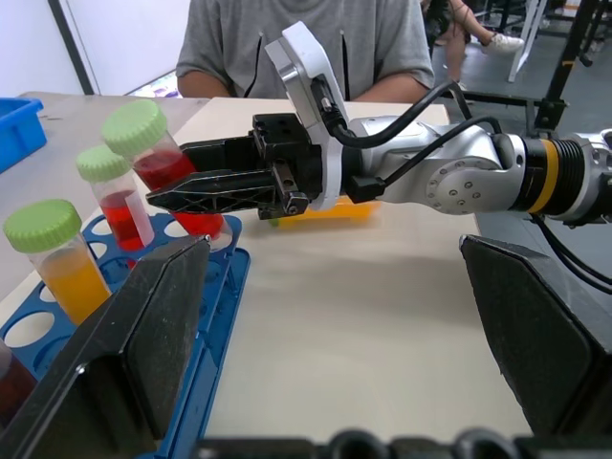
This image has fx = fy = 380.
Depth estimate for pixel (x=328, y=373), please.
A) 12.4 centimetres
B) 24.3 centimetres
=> B
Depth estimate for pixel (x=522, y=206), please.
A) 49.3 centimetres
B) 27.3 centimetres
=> B
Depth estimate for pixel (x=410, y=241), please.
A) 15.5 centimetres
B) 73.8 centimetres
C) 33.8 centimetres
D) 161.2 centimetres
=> C
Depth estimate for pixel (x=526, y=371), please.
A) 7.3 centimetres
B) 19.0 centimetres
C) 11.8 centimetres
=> A
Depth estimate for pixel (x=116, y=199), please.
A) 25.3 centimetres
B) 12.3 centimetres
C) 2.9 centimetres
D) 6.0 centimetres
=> A
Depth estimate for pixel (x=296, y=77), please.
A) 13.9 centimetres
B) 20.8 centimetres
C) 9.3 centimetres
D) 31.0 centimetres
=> B
